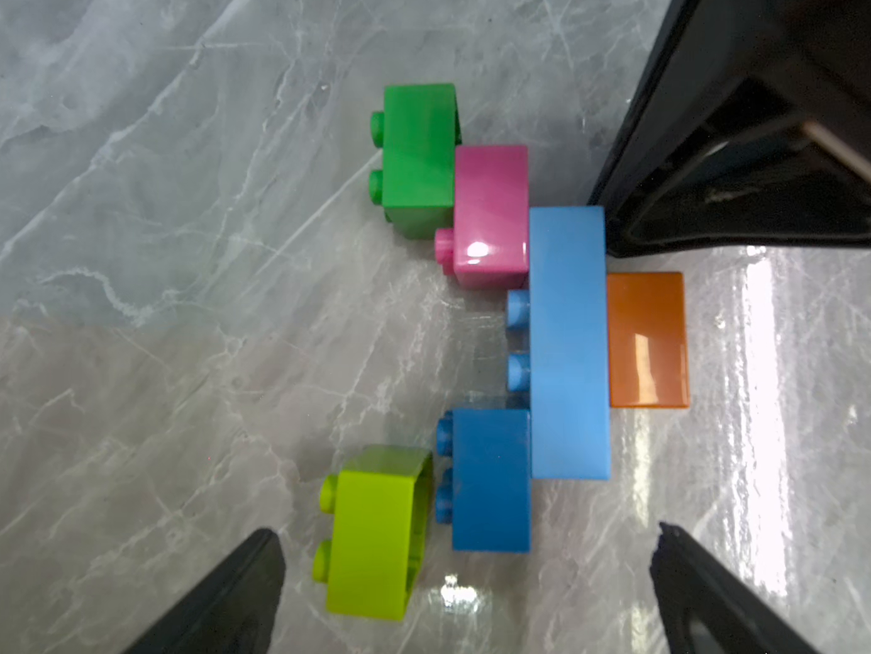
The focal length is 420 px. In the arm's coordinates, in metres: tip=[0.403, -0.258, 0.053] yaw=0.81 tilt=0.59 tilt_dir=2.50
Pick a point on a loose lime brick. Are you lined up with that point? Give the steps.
Loose lime brick: at (376, 532)
Where the gripper would land: (473, 535)
Error right in the picture ~ -0.025 m
Error up in the picture ~ 0.000 m
Picture right, in the arm's axes = (cos(yaw), sin(yaw)) = (cos(0.81), sin(0.81)) = (0.689, 0.724)
Picture up, in the arm's axes = (-sin(yaw), cos(yaw)) = (-0.724, 0.689)
Move = error right * picture right + error up * picture up = -0.025 * (0.689, 0.724) + 0.000 * (-0.724, 0.689) = (-0.017, -0.018) m
Target = tip + move = (0.403, -0.258) + (-0.017, -0.018) = (0.386, -0.276) m
Distance to move = sqrt((-0.017)**2 + (-0.018)**2) = 0.025 m
Lined up (within 0.02 m)? 0.025 >= 0.02, so no
